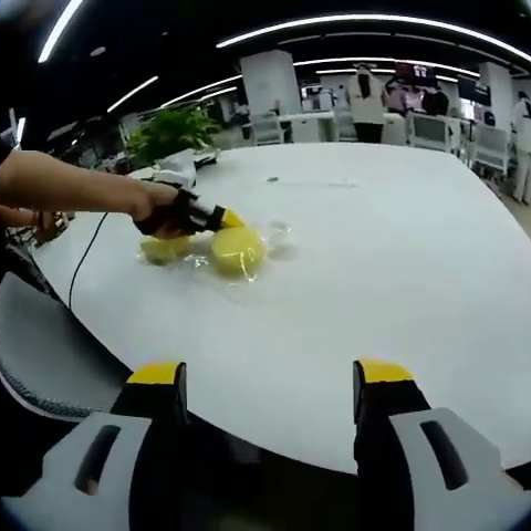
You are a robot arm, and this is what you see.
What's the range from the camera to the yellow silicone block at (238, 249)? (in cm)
Roughly 33.5 centimeters.
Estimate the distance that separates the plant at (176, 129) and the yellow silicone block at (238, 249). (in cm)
Roughly 68.4 centimeters.
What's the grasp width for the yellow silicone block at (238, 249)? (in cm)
Roughly 8.3 centimeters.
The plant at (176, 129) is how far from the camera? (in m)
Roughly 0.726 meters.
